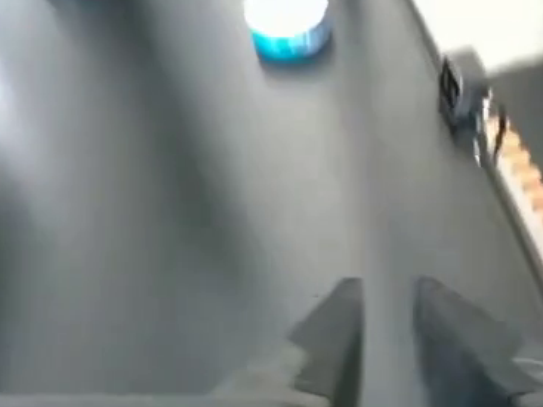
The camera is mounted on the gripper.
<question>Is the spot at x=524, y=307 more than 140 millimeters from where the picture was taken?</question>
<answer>Yes.</answer>
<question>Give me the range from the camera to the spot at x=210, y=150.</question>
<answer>~453 millimeters.</answer>
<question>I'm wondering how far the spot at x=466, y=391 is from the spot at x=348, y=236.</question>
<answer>~315 millimeters.</answer>
